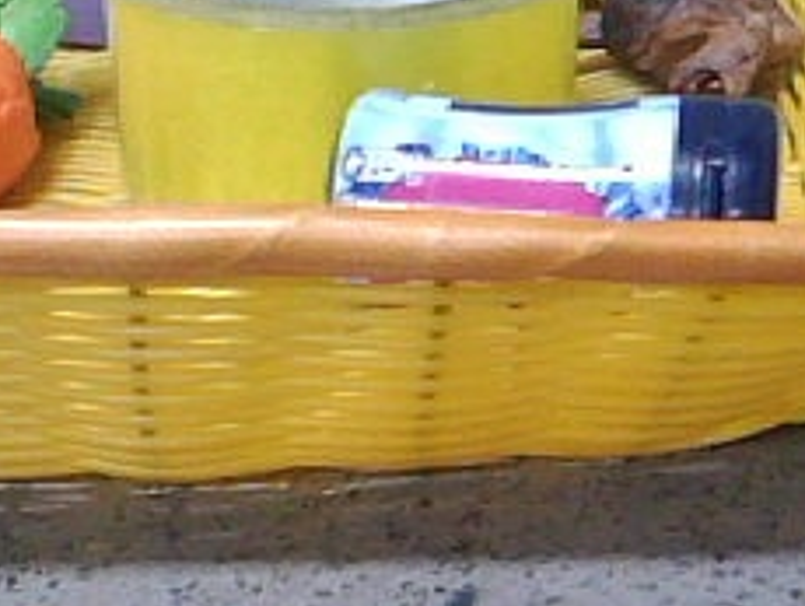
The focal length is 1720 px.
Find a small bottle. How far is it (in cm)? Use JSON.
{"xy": [551, 155], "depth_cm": 30.0}
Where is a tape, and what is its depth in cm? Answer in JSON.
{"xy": [341, 54], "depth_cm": 35.5}
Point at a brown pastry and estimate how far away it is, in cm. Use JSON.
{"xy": [698, 12], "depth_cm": 43.4}
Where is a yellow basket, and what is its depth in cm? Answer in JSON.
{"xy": [267, 352], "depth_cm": 26.4}
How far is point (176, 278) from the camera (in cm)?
24.8
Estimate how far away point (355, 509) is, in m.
0.298
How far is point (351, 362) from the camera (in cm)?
26.6
